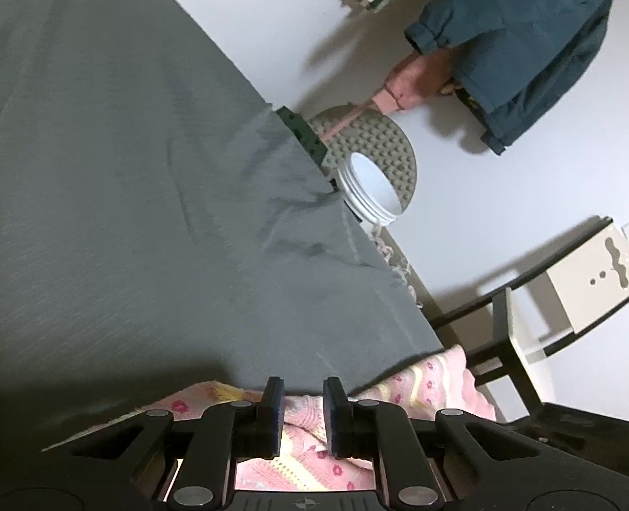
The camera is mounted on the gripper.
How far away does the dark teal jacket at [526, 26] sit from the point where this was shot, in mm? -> 733 mm
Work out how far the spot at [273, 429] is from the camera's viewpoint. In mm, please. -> 97 mm
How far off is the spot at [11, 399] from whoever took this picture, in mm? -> 107 mm
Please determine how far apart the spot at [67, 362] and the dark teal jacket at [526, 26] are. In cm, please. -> 108.1 cm
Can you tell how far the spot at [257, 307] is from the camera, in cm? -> 22.9 cm
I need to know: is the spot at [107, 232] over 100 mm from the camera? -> yep
